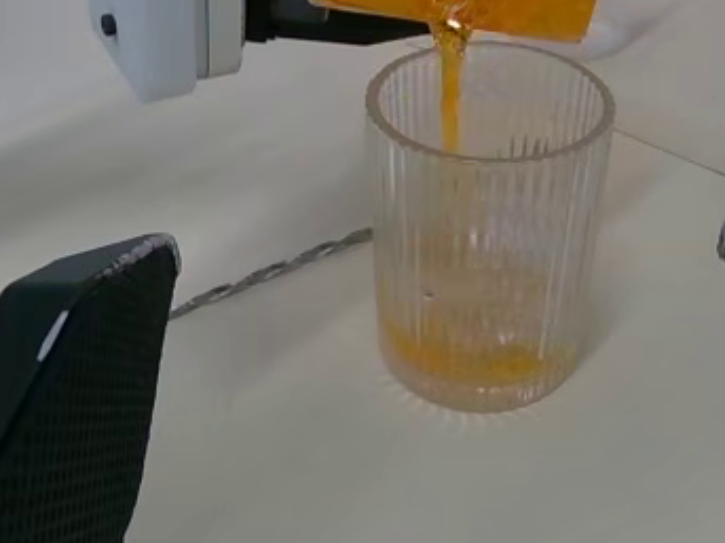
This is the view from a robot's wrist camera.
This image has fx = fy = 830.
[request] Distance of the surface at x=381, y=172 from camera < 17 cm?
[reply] no
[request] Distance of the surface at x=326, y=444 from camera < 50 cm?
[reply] yes
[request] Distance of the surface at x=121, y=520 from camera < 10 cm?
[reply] yes
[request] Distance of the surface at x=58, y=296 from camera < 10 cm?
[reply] yes
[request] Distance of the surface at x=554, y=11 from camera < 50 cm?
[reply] yes
